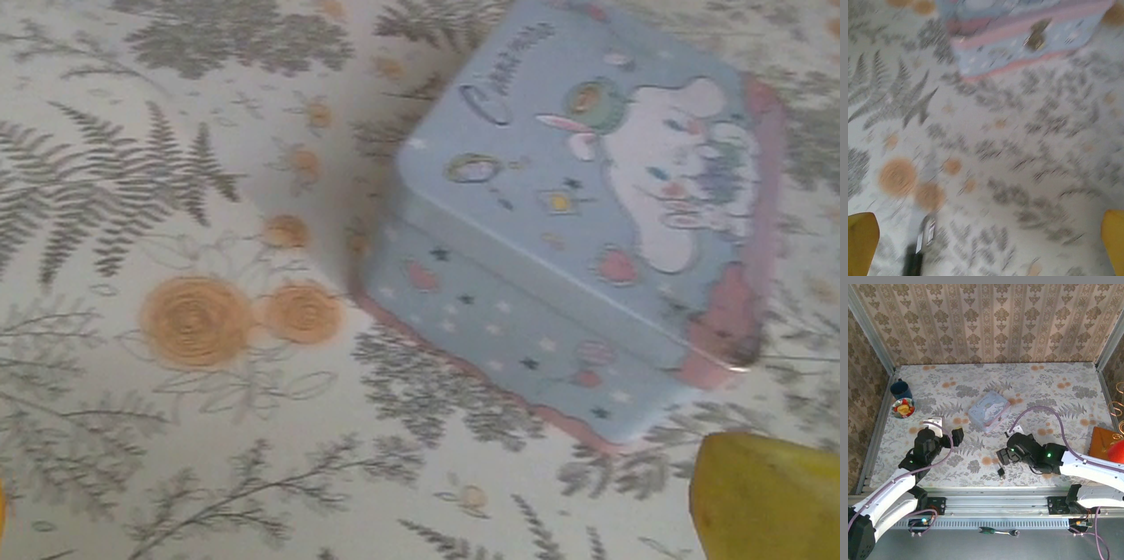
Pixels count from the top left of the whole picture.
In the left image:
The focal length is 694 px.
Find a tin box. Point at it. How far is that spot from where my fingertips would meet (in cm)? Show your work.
Where the fingertips would meet: pixel (344, 476), depth ≈ 9.4 cm
Tin box: pixel (592, 223), depth ≈ 22.8 cm
Forward = object depth - fingertip depth = 22.8 - 9.4 = 13.4 cm
Right of the fingertips ≈ 8.4 cm
Down from the fingertips ≈ -3.4 cm
Total distance = √(forward² + right² + down²) = √(13.4² + 8.4² + (-3.4)²) = 16.2 cm
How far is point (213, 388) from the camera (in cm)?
24.3
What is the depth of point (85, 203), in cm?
28.1
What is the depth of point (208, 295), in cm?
26.6
